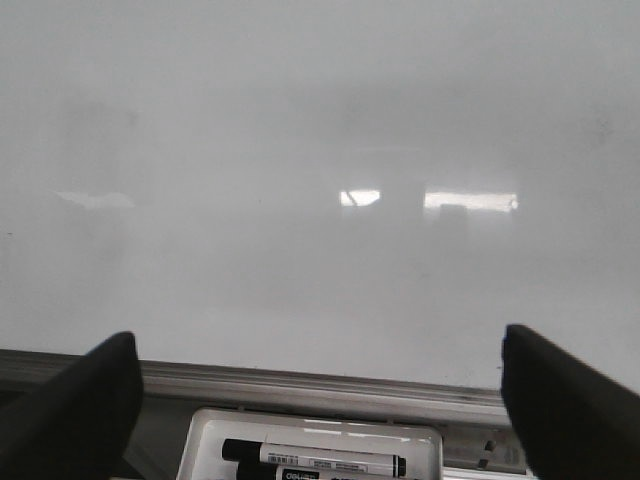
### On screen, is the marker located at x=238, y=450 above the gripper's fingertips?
no

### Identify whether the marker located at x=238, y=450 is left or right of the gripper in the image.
left

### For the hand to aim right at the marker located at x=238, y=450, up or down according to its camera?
down

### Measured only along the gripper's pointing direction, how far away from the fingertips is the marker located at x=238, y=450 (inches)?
8.2

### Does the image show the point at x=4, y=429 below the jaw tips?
yes

